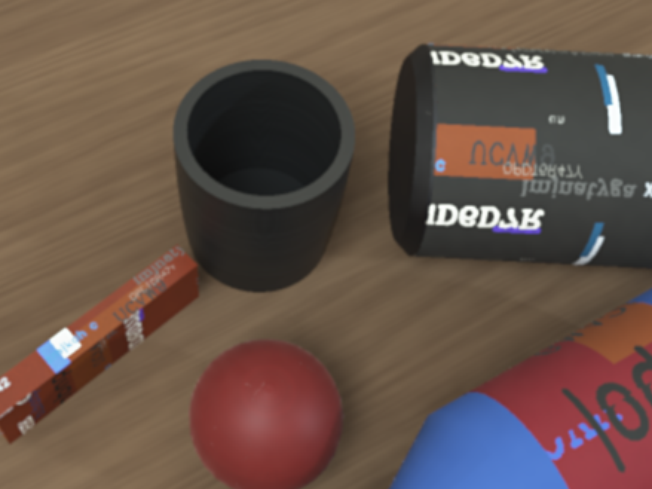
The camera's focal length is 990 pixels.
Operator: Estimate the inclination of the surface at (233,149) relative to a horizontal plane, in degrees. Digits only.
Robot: 86
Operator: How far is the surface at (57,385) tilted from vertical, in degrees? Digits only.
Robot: 0
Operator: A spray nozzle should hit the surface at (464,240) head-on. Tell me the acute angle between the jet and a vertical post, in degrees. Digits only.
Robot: 86
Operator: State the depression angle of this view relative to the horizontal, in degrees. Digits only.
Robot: 61
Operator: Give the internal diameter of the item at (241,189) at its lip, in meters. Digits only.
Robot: 0.044
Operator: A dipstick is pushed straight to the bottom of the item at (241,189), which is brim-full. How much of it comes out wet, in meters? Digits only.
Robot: 0.051
